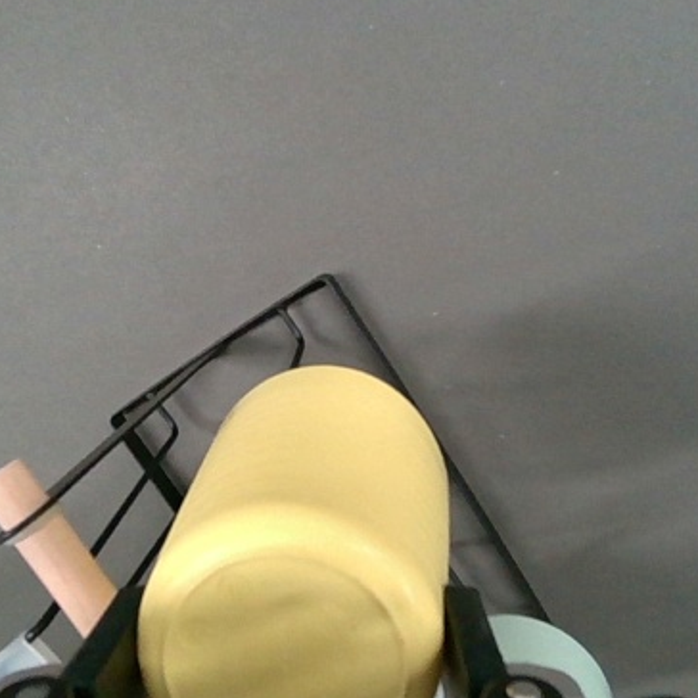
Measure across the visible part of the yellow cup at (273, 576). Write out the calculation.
Real span ≈ 5.5 cm
Edges: (154, 567), (444, 590)
Span in pixels = √((444 - 154)² + (590 - 567)²) = 291 px
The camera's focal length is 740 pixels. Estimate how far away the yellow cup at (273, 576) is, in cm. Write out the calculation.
Distance = focal length × real span / span in pixels = 740 × 5.5 / 291 = 14.0 cm
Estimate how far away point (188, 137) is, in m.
0.329
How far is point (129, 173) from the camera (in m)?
0.338
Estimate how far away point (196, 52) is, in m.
0.319
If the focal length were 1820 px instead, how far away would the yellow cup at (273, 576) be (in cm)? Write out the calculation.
Distance = focal length × real span / span in pixels = 1820 × 5.5 / 291 = 34.4 cm
